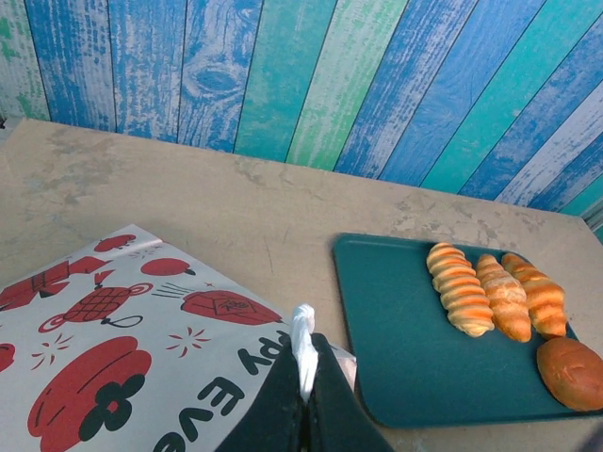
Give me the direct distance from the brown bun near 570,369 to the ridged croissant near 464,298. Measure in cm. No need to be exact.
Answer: about 16 centimeters
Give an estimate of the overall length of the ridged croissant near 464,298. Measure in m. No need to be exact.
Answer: about 0.14 meters
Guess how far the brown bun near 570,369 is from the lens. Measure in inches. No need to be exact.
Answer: about 19 inches
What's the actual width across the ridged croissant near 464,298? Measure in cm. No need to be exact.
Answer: about 6 centimeters
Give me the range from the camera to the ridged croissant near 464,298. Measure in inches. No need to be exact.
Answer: about 20 inches
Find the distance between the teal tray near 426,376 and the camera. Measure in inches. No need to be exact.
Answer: about 18 inches
